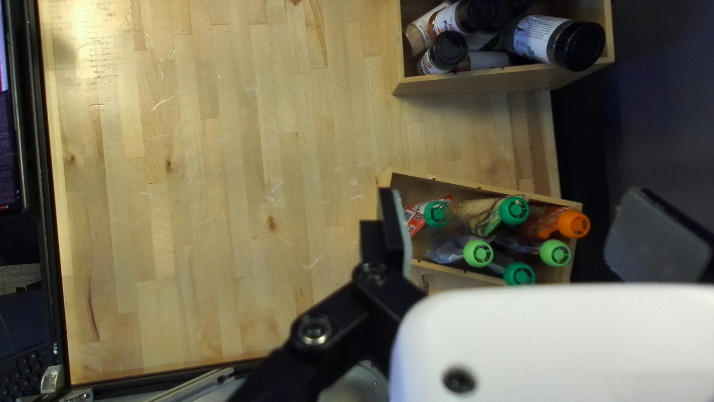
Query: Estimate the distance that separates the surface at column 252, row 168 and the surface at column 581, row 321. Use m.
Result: 0.549 m
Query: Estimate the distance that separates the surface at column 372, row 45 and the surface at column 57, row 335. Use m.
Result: 0.631 m
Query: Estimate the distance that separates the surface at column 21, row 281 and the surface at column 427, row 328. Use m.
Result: 0.696 m
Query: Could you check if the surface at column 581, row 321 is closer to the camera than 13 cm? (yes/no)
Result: yes
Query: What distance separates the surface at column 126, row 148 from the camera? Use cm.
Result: 57.4 cm
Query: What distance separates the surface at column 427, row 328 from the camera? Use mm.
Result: 83 mm
